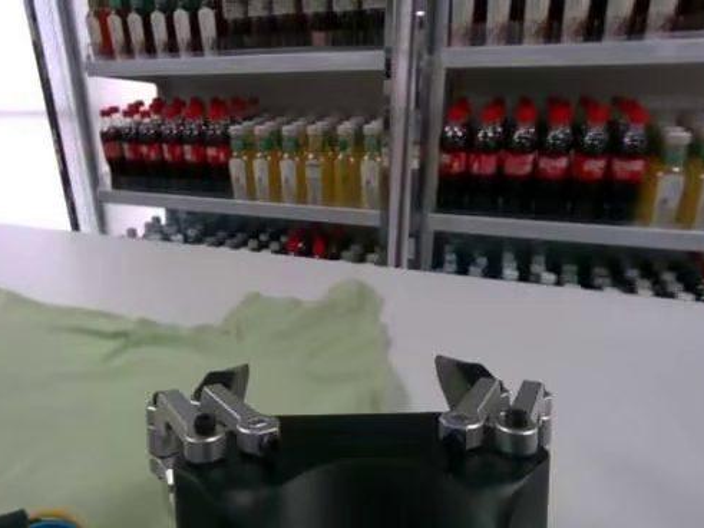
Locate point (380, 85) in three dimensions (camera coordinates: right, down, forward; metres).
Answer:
(0.079, -0.504, 1.351)

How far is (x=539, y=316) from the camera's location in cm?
51.1

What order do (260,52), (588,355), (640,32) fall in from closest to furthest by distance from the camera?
(588,355) → (640,32) → (260,52)

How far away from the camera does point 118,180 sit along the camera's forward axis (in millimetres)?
1392

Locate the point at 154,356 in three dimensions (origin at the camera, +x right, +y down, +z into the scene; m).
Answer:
(-0.187, 0.087, 0.438)

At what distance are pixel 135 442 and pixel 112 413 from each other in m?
0.04

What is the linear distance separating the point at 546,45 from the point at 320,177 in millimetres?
564

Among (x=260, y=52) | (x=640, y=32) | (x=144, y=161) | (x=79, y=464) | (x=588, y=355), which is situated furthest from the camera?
(x=144, y=161)

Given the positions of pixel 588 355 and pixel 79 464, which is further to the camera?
pixel 588 355

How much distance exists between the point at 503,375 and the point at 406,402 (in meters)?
0.10

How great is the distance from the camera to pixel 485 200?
1101 mm

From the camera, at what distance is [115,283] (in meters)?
0.59

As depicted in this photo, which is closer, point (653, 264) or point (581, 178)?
point (581, 178)

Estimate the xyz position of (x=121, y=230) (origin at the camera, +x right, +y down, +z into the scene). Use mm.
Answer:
(-1118, -163, 2250)

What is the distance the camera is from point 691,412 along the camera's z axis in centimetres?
37.3

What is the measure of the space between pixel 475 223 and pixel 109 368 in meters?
0.86

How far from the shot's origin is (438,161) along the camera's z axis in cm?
109.3

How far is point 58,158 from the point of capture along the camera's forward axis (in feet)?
4.25

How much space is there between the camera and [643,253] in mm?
1209

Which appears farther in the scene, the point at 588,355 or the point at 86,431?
the point at 588,355

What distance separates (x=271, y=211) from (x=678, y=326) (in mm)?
944

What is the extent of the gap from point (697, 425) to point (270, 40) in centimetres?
113.9

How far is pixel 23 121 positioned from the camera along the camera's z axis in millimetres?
2249
